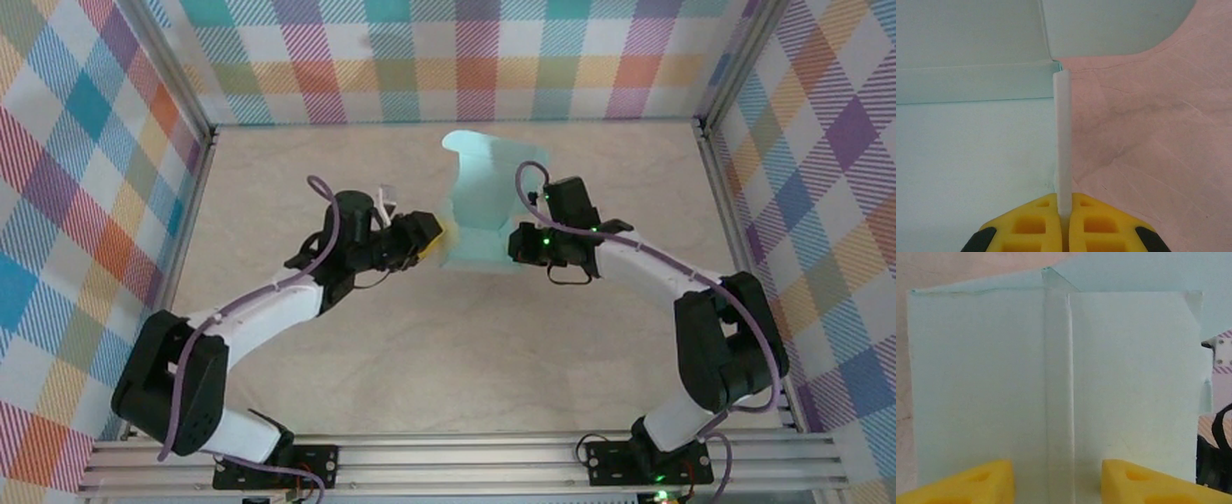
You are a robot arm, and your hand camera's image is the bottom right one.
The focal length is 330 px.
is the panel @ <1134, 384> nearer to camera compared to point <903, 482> Yes
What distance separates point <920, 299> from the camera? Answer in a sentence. The z-distance from the camera to point <920, 299> is 8.8 centimeters.
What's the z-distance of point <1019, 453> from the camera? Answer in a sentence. The z-distance from the camera to point <1019, 453> is 9.4 centimeters.
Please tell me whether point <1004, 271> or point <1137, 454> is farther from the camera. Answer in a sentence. Between point <1004, 271> and point <1137, 454>, the greater distance from the camera belongs to point <1004, 271>.
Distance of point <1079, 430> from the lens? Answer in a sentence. From where the picture was taken, point <1079, 430> is about 9.6 centimeters away.
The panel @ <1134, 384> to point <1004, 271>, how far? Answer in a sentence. The distance of the panel @ <1134, 384> from point <1004, 271> is about 29.8 centimeters.
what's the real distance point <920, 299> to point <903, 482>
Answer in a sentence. Going straight from point <920, 299> to point <903, 482> covers 21.2 centimeters.
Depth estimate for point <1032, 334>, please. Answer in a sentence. Point <1032, 334> is at a depth of 9.1 centimeters.
